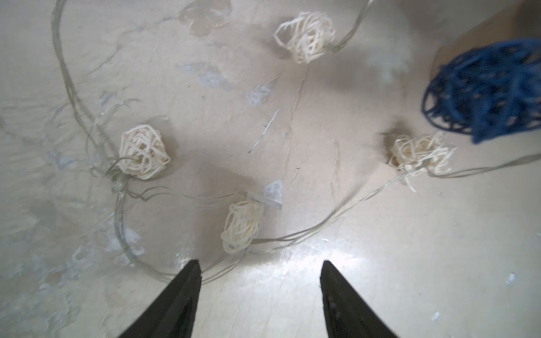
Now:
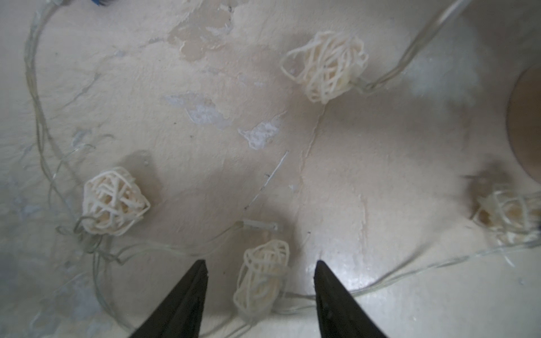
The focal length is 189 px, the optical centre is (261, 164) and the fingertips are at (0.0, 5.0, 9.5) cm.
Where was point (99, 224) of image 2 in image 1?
[132, 166]
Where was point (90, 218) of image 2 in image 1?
[128, 158]
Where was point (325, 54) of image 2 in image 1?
[306, 26]
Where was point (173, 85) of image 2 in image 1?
[186, 56]
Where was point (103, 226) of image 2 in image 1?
[135, 169]
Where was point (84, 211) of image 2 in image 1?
[121, 154]
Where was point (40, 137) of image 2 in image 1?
[71, 97]
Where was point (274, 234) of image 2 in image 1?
[272, 170]
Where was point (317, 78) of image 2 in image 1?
[302, 43]
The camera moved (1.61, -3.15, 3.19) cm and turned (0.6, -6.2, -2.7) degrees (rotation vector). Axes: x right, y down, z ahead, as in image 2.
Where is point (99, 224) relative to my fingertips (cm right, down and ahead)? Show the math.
Match in image 1: (132, 166)
Lens distortion: small
With the camera's turn undone = (132, 166) rotated by (-0.6, 6.2, 2.7) degrees = (160, 163)
Shift in x = 160 − 99 = 61 px
Pixels from centre = 160 − 261 = -101 px
Depth = (focal length × move right − pixels from centre × move ahead) ÷ shift = (189 × 1.61 − (-101) × 3.19) ÷ 61 = (304.29 − (-322.19)) ÷ 61 = 626.48 ÷ 61 = 10.3 cm
Right of the camera ≈ -8.8 cm
Down from the camera ≈ 3.1 cm
Offset = (right, down, depth) − fingertips = (-8.8, 3.1, 10.3) − (0.0, 5.0, 9.5) = (-8.8, -1.9, 0.8) cm
Between the fingers? no
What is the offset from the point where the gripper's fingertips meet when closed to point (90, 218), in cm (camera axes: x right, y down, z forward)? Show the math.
Match in image 1: (128, 158)
Lens distortion: small
With the camera's turn undone = (128, 158) rotated by (-0.6, 6.2, 2.7) degrees = (157, 155)
Shift in x = 157 − 90 = 67 px
Pixels from centre = 157 − 261 = -104 px
Depth = (focal length × move right − pixels from centre × move ahead) ÷ shift = (189 × 1.61 − (-104) × 3.19) ÷ 67 = (304.29 − (-331.76)) ÷ 67 = 636.05 ÷ 67 = 9.5 cm
Right of the camera ≈ -8.6 cm
Down from the camera ≈ 2.5 cm
Offset = (right, down, depth) − fingertips = (-8.6, 2.5, 9.5) − (0.0, 5.0, 9.5) = (-8.6, -2.5, 0.0) cm
Between the fingers? no
